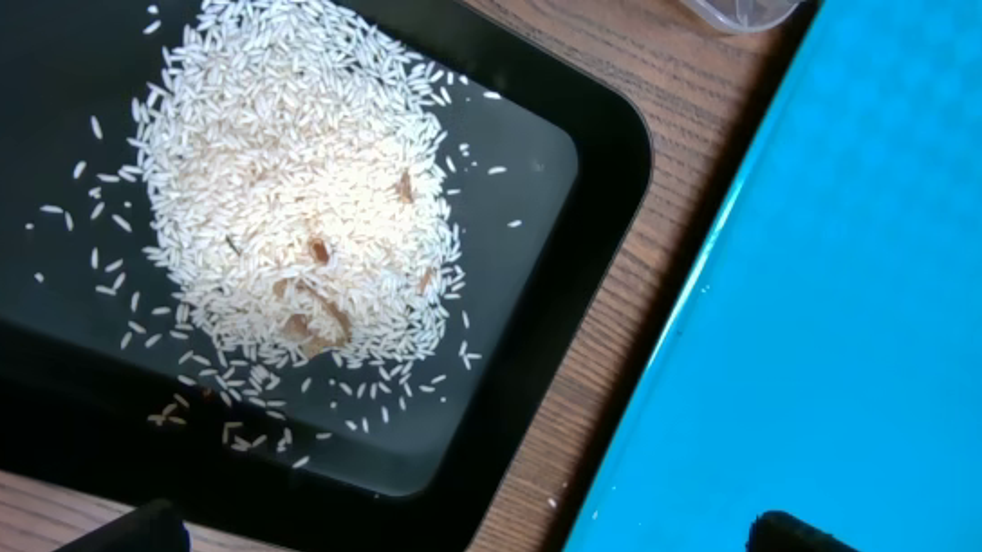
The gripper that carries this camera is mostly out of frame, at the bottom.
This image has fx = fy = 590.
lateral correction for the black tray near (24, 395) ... left
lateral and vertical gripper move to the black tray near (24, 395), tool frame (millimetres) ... left by 159 / down by 42
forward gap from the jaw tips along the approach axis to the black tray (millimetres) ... 105
